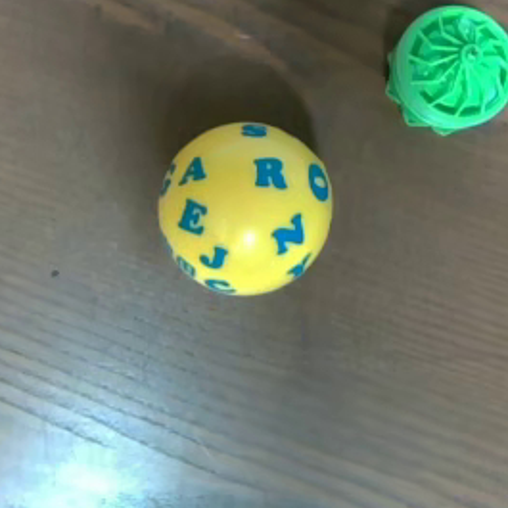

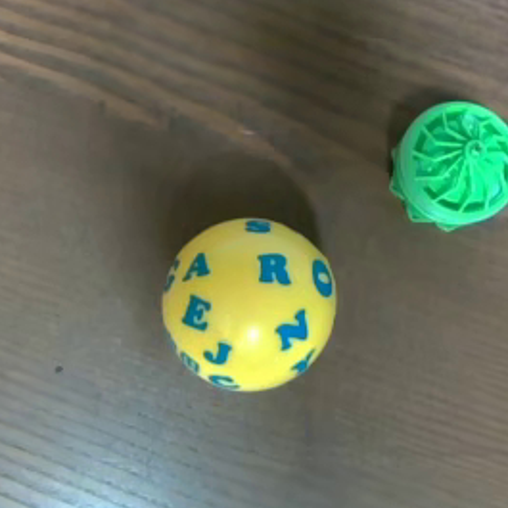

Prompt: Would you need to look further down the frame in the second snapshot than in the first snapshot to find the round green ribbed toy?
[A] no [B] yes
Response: [B] yes

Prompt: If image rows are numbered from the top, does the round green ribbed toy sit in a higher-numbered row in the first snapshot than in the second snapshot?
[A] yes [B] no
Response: [B] no

